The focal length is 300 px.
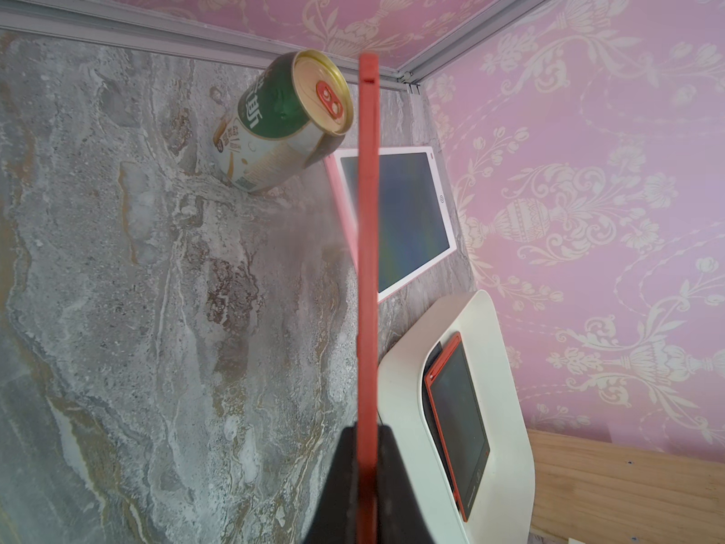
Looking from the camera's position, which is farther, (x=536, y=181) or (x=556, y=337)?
(x=556, y=337)

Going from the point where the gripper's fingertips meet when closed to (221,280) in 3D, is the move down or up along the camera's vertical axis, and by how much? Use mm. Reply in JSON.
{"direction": "up", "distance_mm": 43}

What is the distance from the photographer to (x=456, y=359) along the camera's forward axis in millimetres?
515

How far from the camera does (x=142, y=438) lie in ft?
0.67

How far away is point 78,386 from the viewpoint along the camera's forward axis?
0.19 m

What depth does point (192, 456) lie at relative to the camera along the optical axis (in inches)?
8.86

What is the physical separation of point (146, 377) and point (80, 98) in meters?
0.18

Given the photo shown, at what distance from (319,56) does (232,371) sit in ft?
0.75

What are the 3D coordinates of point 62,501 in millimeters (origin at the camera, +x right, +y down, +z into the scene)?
(-168, 121, 176)

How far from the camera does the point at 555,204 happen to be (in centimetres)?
54.2

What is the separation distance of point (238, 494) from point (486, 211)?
0.59 m

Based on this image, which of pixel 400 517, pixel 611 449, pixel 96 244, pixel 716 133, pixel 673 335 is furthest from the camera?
pixel 611 449

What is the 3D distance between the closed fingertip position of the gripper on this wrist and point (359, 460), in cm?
2.1

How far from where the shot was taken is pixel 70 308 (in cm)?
18.7

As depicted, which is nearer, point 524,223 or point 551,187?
point 551,187

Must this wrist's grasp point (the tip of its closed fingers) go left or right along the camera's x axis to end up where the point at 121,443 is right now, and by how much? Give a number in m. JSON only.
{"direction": "left", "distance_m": 0.154}

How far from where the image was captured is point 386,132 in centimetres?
46.2

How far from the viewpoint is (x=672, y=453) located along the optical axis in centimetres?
55.1

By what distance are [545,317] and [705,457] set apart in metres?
0.33

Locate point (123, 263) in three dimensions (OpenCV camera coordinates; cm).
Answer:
(-16.0, -0.6, 20.8)

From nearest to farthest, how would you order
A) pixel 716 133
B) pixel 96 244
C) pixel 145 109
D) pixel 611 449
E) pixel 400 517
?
1. pixel 400 517
2. pixel 96 244
3. pixel 145 109
4. pixel 716 133
5. pixel 611 449

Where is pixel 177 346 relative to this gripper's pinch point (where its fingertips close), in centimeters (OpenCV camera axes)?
(-13.7, 0.1, 13.0)

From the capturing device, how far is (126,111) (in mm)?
219

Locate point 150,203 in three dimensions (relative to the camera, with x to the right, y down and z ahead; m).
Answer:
(-0.154, -0.047, 0.224)

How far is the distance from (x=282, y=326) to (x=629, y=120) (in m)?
0.57

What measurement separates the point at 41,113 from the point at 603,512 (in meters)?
0.77

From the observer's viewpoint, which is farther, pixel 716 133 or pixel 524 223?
pixel 524 223
